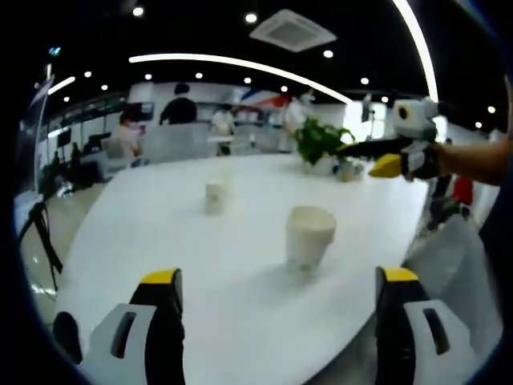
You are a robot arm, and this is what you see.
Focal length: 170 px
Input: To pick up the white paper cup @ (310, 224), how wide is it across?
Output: 65 millimetres
